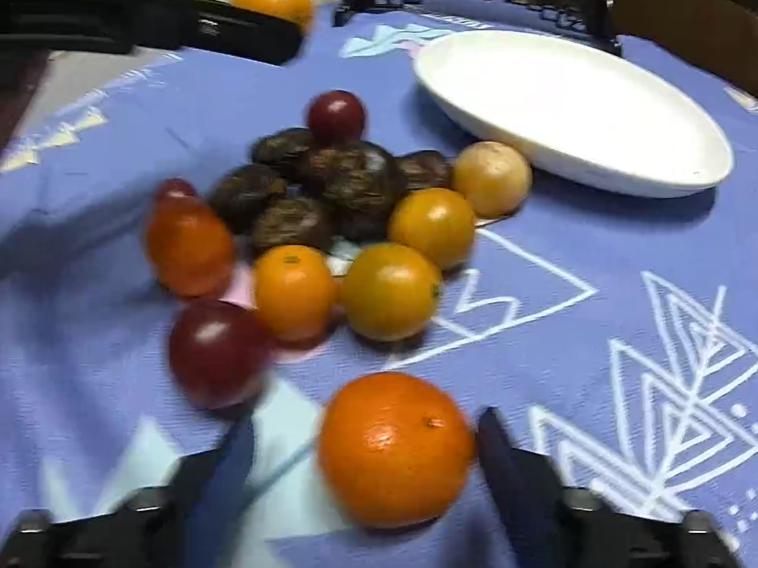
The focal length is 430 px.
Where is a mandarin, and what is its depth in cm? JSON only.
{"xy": [396, 449], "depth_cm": 10.2}
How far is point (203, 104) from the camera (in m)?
0.328
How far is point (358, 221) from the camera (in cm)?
19.0
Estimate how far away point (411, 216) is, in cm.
17.3
